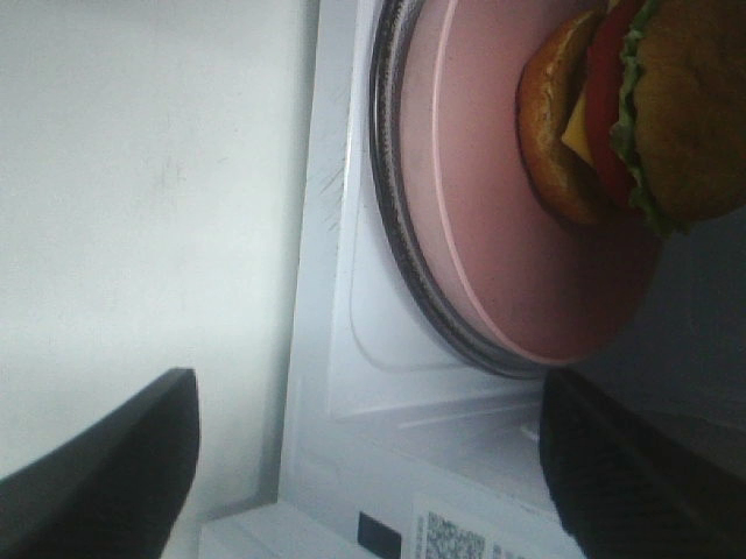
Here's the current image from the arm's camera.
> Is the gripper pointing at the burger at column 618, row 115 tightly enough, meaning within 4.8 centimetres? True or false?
False.
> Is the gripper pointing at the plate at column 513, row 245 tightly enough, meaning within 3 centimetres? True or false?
False.
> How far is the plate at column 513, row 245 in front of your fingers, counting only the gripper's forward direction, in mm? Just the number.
160
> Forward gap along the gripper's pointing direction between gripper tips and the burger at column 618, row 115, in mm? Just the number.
142
